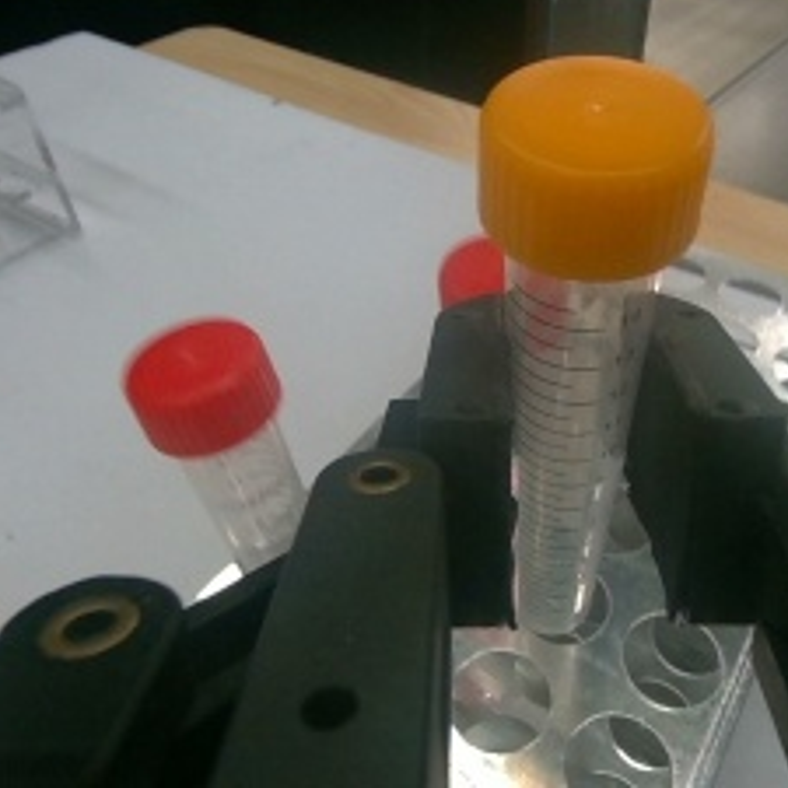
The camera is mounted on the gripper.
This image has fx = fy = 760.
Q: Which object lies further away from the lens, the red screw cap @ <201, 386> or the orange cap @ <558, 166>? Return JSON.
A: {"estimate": "red screw cap"}
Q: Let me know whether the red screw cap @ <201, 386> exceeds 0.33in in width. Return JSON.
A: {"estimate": true}
